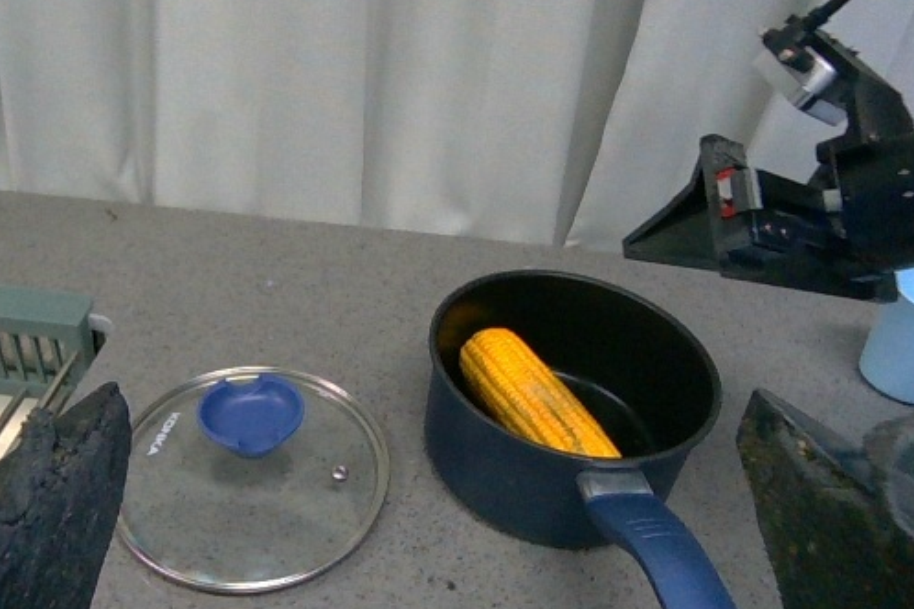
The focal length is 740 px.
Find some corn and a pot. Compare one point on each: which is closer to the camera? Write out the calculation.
Corn: at (527, 398), depth ≈ 43.4 cm
Pot: at (628, 358), depth ≈ 49.9 cm
Comparison: 43.4 < 49.9
Closer: corn
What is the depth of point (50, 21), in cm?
62.5
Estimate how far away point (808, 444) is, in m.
0.085
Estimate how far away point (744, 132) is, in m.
0.632
